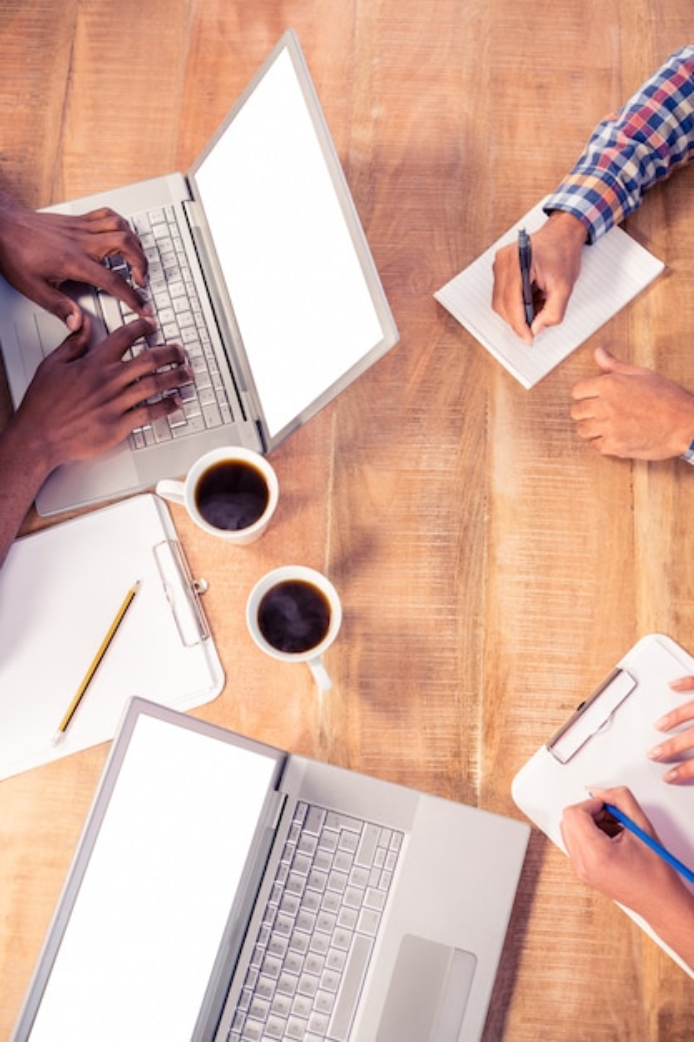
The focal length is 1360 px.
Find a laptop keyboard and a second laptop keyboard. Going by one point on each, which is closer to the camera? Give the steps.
Laptop keyboard: at (175, 330), depth ≈ 154.4 cm
Second laptop keyboard: at (317, 929), depth ≈ 139.2 cm
Depths: 139.2 < 154.4
Closer: second laptop keyboard
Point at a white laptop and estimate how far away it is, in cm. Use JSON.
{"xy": [272, 899], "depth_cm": 139.6}
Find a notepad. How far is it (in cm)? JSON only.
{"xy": [583, 310], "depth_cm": 155.2}
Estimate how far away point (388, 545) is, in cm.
151.0
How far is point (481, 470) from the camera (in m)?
1.53
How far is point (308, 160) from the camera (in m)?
1.36
